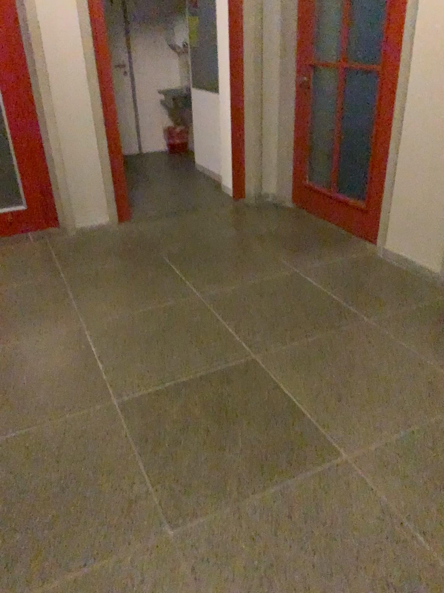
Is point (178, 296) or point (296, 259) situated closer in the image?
point (178, 296)

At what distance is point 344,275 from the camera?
9.83 feet

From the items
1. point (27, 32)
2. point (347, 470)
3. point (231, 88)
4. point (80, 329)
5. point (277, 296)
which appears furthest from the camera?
point (231, 88)

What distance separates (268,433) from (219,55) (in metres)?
3.33

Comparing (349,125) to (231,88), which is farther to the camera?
(231,88)

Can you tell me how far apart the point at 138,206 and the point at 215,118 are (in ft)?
3.57

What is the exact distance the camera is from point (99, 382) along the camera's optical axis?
2199 millimetres

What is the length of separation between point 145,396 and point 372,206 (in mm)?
2047

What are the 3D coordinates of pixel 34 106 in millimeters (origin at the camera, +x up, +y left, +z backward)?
(1281, 1303, -3445)

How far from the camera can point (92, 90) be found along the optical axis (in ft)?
11.4

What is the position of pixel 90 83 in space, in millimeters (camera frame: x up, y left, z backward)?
(1440, 913, -3438)

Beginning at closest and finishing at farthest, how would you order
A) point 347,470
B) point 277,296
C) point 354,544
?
point 354,544, point 347,470, point 277,296

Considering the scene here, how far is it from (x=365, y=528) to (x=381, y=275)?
176cm

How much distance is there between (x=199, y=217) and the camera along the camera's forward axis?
401 centimetres

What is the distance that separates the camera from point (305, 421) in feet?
6.35

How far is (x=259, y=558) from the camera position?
145 centimetres

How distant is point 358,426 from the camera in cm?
190

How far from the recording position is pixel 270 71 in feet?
13.1

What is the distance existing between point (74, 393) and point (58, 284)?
1112 millimetres

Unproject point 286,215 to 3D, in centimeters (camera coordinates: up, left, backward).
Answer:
(61, -54, -402)

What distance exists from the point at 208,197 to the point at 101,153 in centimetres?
112

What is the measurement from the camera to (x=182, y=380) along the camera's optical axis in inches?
86.5
